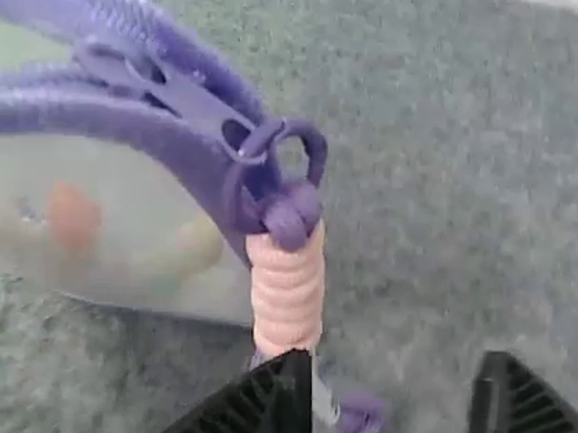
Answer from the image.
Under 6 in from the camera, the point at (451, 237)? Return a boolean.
false
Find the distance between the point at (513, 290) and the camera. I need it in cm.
28.8
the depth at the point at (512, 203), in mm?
317
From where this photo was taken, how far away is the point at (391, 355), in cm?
27.2
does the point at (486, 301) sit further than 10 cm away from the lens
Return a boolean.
true
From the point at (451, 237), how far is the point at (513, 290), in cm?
4.0
